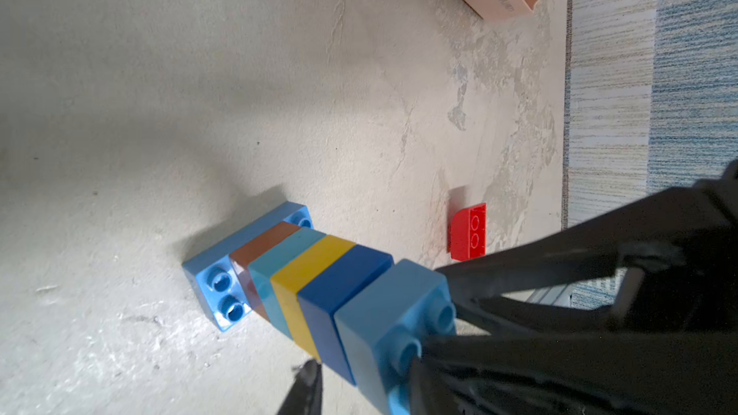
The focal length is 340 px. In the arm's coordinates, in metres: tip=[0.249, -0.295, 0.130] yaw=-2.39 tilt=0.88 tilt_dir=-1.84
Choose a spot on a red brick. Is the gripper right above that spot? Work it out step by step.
Red brick: pixel (467, 232)
Spot straight below the gripper: (371, 377)
Offset right in the image ~ 0.215 m
Offset up in the image ~ -0.004 m
Image right, in the arm's axes = (cos(yaw), sin(yaw)) = (cos(-2.39), sin(-2.39)) = (-0.731, -0.683)
Image up, in the arm's axes = (-sin(yaw), cos(yaw)) = (0.683, -0.731)
Move = offset right * image right + offset up * image up = 0.215 * (-0.731, -0.683) + (-0.004) * (0.683, -0.731) = (-0.160, -0.144) m
New position = tip + move = (0.249, -0.295) + (-0.160, -0.144) = (0.089, -0.439) m
Length of the move = sqrt((-0.160)**2 + (-0.144)**2) = 0.215 m
Lined up (within 0.02 m)? 0.215 >= 0.02, so no
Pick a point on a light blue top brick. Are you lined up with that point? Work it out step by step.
Light blue top brick: pixel (385, 326)
Spot straight below the gripper: (371, 377)
Offset right in the image ~ 0.002 m
Offset up in the image ~ 0.014 m
Image right, in the arm's axes = (cos(yaw), sin(yaw)) = (cos(-2.39), sin(-2.39)) = (-0.731, -0.683)
Image up, in the arm's axes = (-sin(yaw), cos(yaw)) = (0.683, -0.731)
Move = offset right * image right + offset up * image up = 0.002 * (-0.731, -0.683) + 0.014 * (0.683, -0.731) = (0.008, -0.012) m
New position = tip + move = (0.249, -0.295) + (0.008, -0.012) = (0.257, -0.307) m
Length of the move = sqrt(0.008**2 + (-0.012)**2) = 0.014 m
Lined up (within 0.02 m)? 0.014 < 0.02, so yes
